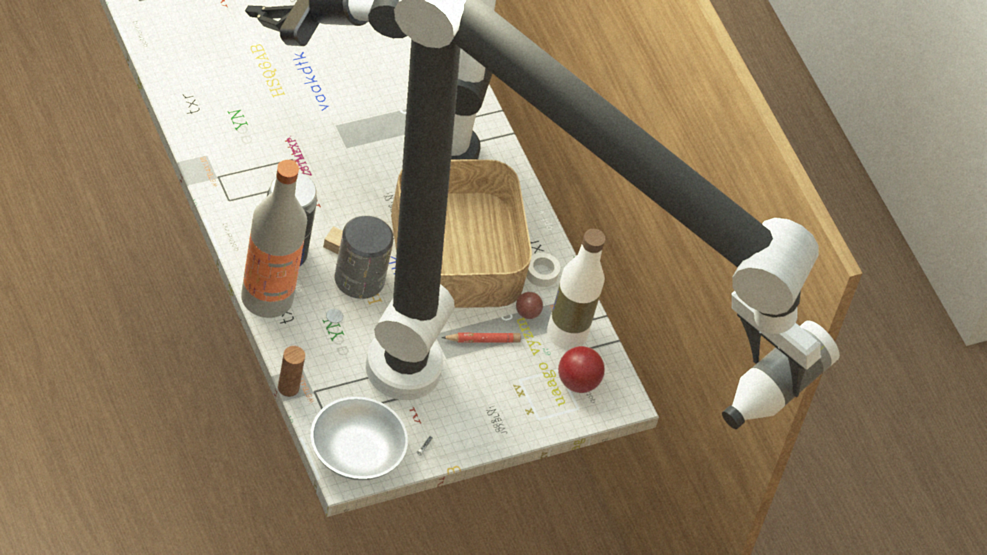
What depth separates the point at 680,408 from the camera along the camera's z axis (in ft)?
17.860

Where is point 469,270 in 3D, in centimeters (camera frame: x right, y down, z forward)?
(-3.5, -1.1, 499.9)

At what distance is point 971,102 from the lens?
19.450 ft

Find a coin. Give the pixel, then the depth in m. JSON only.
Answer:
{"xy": [335, 315], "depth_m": 4.917}

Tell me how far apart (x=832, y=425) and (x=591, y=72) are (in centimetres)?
91.8

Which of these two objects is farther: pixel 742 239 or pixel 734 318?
pixel 734 318

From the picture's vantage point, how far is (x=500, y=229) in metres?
5.052

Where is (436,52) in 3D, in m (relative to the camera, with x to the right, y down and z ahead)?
(-0.072, -0.283, 4.302)

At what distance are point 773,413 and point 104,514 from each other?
1.568m

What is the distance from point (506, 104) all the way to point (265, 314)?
107.2cm

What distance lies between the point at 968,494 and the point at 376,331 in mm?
1593

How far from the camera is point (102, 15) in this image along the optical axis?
6.319 m

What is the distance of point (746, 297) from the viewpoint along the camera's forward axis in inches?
169.38

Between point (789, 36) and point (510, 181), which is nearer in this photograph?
point (510, 181)

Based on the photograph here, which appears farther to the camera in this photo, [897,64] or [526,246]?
[897,64]

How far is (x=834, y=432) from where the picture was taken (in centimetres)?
600.8

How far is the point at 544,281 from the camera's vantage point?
4994mm

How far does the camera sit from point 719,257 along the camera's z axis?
516.4cm
